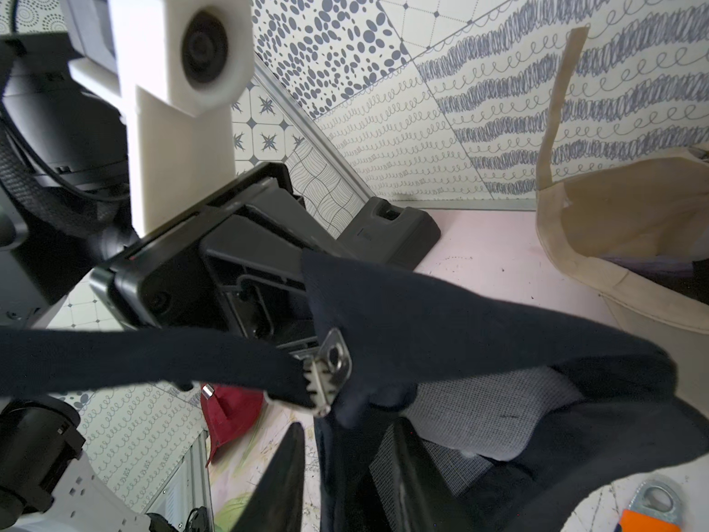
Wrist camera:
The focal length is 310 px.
So how far is the surface at (142, 22) from the surface at (558, 143)? The distance separating the surface at (142, 22) and the surface at (558, 143) is roughly 18.5 inches.
Let me know the depth of the surface at (204, 69). The z-distance from the camera to the surface at (204, 69) is 3.5 inches.
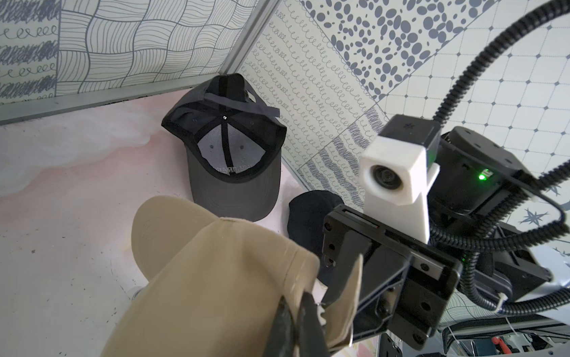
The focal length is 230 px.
So how far is the surface at (48, 32) from the grey cap at pixel (228, 149)? The distance separating the surface at (48, 32) and the grey cap at pixel (228, 149) is roughly 11.6 inches.
Let me know the depth of the surface at (217, 2). The z-distance from the camera to the surface at (217, 2) is 17.7 inches.
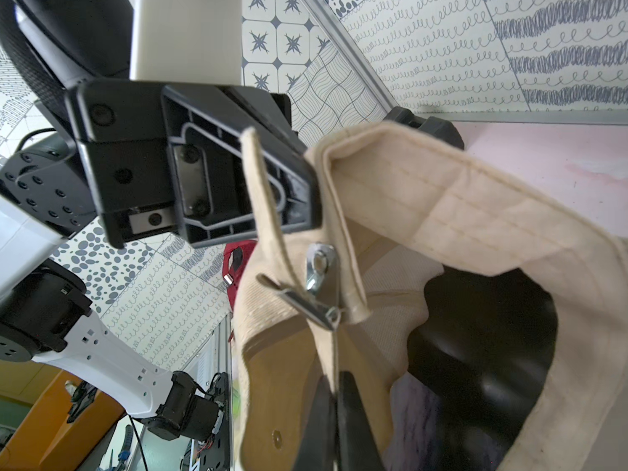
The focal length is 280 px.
So how far is the surface at (438, 159) from the surface at (441, 31)? The distance separating the surface at (438, 159) and the surface at (441, 31) is roughly 20.6 inches.
Let me know the depth of the surface at (536, 122). The z-distance from the camera to the surface at (536, 122) is 16.5 inches.
